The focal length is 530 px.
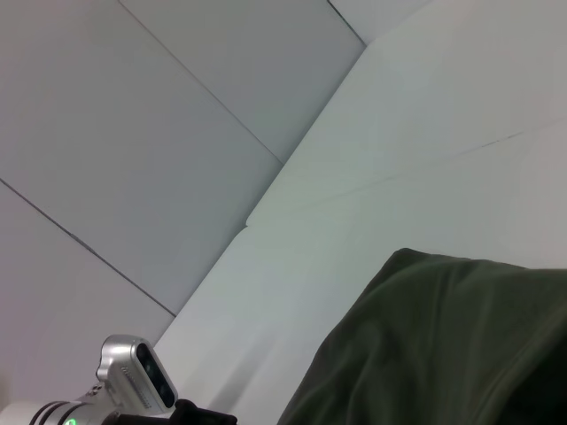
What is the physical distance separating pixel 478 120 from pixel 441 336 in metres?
0.310

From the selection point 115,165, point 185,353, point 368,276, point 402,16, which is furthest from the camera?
point 402,16

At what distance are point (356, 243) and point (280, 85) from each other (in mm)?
623

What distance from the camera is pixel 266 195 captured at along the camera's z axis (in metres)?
1.064

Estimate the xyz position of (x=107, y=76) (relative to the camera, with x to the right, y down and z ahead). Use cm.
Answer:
(-31.9, -24.4, 95.4)

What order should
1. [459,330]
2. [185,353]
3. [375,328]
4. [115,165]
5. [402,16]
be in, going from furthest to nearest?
[402,16]
[115,165]
[185,353]
[375,328]
[459,330]

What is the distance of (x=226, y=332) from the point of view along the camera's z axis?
0.731 m

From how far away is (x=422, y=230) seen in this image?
0.540 meters

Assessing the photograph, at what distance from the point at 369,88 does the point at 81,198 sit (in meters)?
0.561

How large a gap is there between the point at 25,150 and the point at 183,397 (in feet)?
1.556

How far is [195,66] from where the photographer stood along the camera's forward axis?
1053mm

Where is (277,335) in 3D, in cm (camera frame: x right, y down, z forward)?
(-1.2, 13.8, 61.6)

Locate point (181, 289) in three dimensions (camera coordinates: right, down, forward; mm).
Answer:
(-193, 135, 966)

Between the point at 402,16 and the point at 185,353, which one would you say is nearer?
the point at 185,353

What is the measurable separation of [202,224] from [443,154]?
1.720 feet

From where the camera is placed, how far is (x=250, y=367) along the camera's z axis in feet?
2.010

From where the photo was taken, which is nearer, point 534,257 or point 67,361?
point 534,257

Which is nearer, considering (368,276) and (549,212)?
(549,212)

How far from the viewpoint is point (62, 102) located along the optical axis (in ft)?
2.971

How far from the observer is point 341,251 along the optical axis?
64.5 centimetres

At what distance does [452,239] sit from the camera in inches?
19.30

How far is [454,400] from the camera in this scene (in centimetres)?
33.9

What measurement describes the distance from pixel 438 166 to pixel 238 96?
0.589 meters
